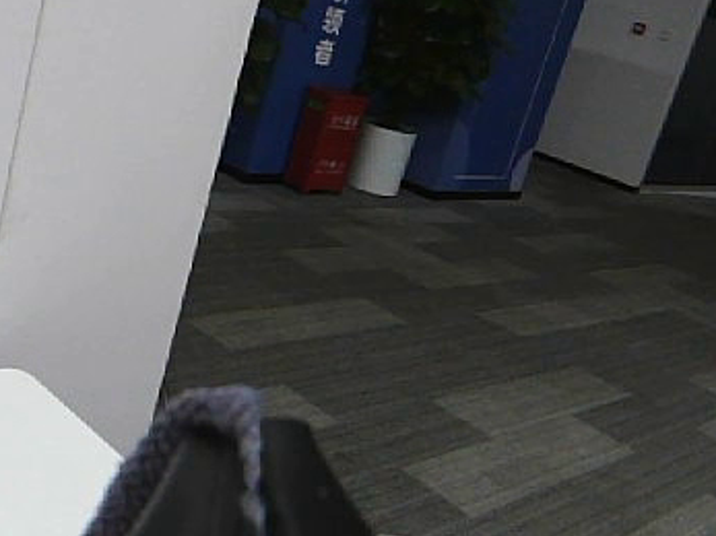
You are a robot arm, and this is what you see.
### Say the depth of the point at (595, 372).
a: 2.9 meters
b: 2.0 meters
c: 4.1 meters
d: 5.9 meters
c

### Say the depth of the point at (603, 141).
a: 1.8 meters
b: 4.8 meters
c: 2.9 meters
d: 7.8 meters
d

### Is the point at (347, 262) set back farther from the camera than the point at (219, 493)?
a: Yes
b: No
a

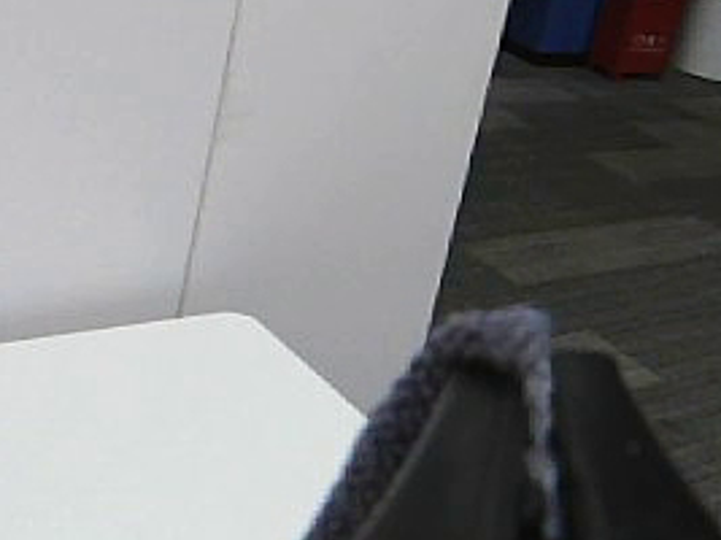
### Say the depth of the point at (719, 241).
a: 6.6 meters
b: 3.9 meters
b

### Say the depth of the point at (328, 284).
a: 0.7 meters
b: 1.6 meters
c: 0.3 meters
b

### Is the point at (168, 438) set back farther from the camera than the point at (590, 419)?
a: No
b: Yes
b

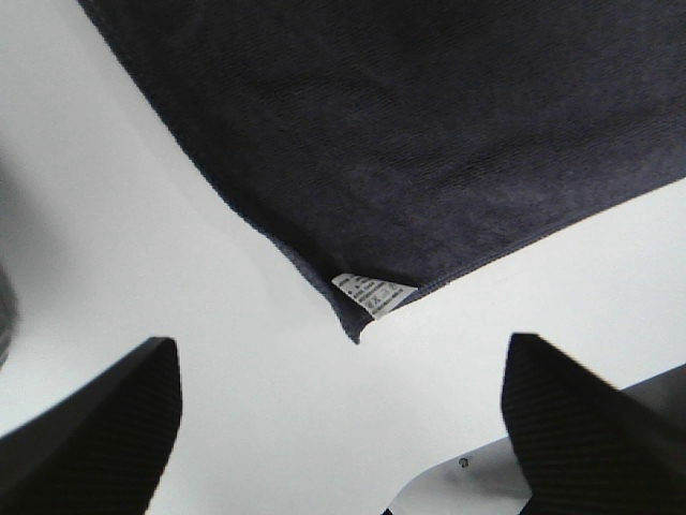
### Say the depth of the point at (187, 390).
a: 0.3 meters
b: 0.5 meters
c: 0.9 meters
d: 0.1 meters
a

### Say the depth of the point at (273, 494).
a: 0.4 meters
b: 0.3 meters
b

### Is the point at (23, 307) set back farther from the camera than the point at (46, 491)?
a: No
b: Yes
b

